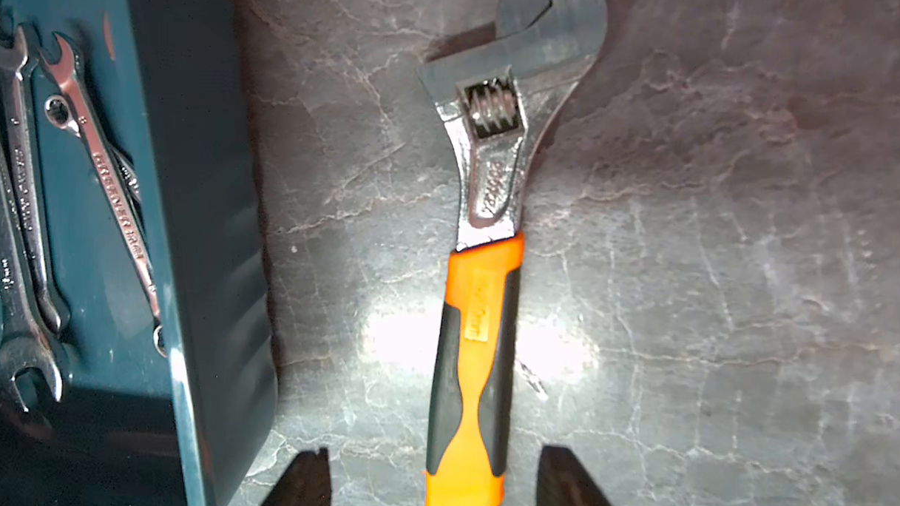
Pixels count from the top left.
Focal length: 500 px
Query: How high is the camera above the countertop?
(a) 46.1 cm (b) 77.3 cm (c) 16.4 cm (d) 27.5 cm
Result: c
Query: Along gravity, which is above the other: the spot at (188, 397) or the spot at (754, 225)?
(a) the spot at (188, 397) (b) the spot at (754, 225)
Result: a
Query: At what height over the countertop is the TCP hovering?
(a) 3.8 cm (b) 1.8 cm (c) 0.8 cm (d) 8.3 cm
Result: d
